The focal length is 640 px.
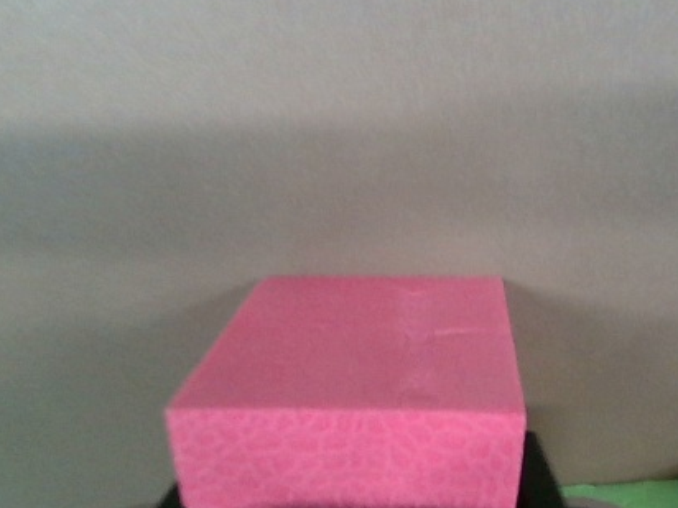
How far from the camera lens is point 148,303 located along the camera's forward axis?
0.581 feet

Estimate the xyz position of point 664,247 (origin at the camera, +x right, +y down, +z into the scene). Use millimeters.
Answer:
(79, -1, 147)

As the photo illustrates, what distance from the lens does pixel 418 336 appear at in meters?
0.127

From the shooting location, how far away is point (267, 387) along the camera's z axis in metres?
0.111

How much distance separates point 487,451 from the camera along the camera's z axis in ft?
0.335

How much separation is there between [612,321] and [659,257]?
0.020m

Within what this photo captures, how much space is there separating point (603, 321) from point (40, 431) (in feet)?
0.535

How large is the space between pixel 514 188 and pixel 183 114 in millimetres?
81

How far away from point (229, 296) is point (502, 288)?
0.071 m

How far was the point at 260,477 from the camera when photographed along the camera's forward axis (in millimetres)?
110

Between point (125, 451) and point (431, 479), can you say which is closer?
point (431, 479)

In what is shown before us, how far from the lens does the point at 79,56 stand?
156mm

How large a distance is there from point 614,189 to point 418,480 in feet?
0.274

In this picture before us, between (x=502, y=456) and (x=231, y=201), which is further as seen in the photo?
(x=231, y=201)

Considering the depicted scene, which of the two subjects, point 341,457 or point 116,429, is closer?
point 341,457

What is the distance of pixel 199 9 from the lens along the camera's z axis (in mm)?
147

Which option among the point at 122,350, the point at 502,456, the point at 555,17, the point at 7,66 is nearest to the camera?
the point at 502,456

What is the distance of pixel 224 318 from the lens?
17.5cm

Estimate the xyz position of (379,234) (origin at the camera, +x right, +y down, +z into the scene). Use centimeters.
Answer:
(1.0, -0.5, 15.9)

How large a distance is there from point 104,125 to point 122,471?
0.103m

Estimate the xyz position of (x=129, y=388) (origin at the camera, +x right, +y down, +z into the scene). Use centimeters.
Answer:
(-5.8, 3.8, 18.8)

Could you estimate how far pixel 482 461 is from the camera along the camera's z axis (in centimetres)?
10.3

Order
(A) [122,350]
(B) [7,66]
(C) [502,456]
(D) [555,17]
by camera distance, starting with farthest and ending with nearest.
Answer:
1. (A) [122,350]
2. (B) [7,66]
3. (D) [555,17]
4. (C) [502,456]
